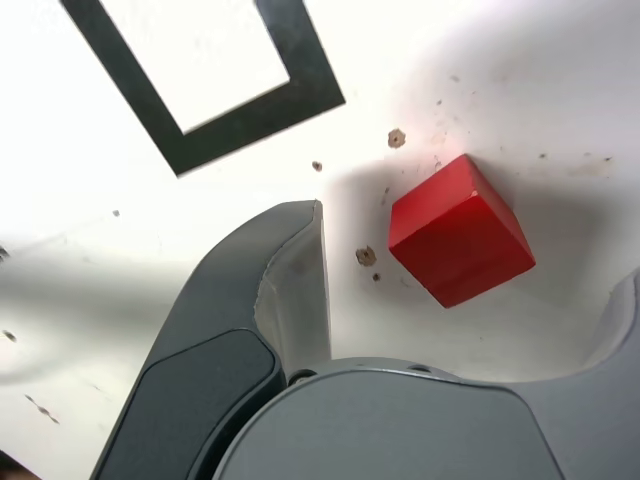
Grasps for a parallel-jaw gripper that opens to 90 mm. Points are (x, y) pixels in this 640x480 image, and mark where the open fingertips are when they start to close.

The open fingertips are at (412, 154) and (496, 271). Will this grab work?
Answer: Yes

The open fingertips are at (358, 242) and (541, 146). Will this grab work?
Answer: Yes

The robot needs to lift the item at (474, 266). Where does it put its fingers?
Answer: [[370, 251], [526, 137]]

